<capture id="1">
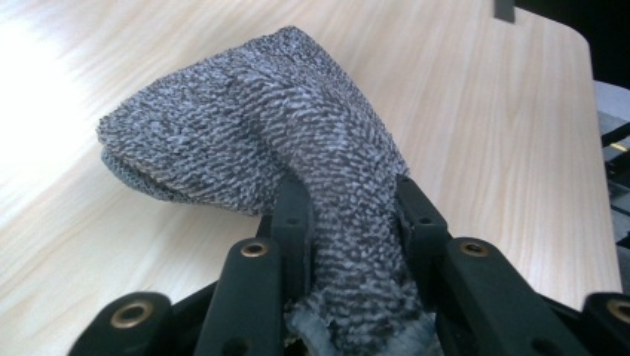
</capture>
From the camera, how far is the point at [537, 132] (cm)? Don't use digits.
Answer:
twenty-four centimetres
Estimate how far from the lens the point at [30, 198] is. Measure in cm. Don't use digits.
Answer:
fifteen centimetres
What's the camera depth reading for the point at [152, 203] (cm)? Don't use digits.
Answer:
sixteen centimetres
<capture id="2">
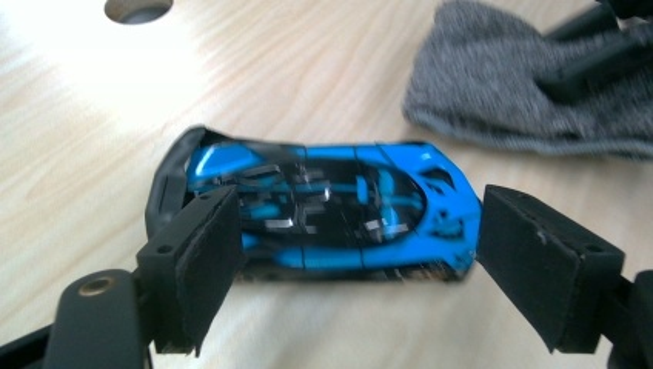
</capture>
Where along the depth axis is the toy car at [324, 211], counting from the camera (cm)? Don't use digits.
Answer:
fifteen centimetres
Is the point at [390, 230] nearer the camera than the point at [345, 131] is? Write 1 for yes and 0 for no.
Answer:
1
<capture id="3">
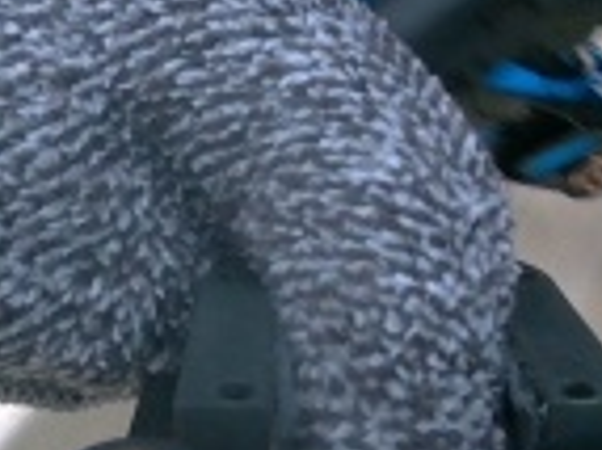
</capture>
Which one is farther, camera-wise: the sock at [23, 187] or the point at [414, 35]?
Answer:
the point at [414, 35]
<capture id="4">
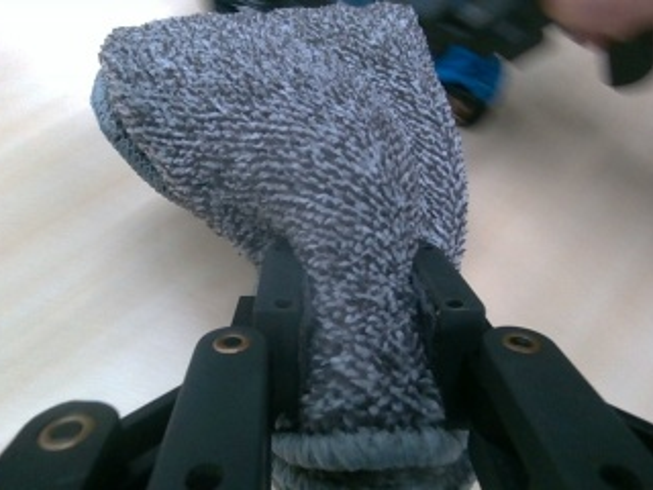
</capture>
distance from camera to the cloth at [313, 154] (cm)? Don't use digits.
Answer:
eight centimetres
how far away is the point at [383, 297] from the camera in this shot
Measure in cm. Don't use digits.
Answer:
seven centimetres
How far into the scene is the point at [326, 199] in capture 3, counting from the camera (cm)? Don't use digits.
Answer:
nine centimetres
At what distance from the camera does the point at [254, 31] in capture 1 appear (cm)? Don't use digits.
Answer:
twenty-five centimetres
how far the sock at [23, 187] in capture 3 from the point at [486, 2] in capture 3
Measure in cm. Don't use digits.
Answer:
eight centimetres
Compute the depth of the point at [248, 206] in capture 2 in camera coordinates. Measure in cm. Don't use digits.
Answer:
fifteen centimetres
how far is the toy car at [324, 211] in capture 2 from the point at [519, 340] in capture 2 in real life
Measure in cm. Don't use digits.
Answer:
eleven centimetres
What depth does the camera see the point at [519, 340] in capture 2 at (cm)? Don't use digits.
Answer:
fifteen centimetres
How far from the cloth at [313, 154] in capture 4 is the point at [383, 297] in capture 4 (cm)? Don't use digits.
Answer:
three centimetres
